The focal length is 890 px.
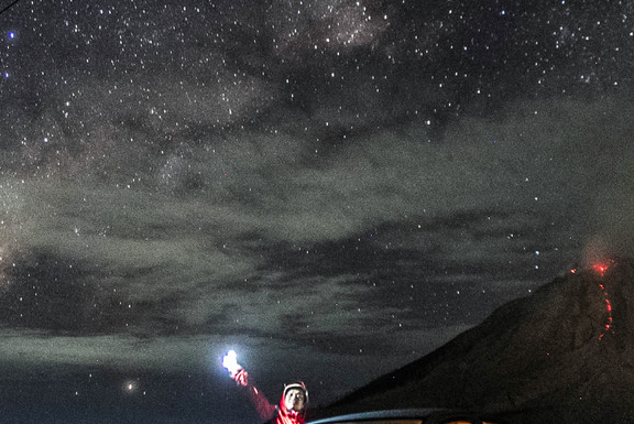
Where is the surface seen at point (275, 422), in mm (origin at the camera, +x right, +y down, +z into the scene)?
(-568, 2904, 12251)

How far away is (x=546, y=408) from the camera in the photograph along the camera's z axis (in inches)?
3038

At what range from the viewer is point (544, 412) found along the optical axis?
249ft

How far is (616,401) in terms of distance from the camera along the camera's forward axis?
247 ft

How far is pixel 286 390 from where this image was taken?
39.3 ft

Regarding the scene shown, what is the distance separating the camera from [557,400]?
7834 centimetres

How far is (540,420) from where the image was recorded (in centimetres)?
7418

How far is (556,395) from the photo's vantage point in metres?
79.5

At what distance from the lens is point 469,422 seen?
6.93 meters

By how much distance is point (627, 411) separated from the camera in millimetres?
73398
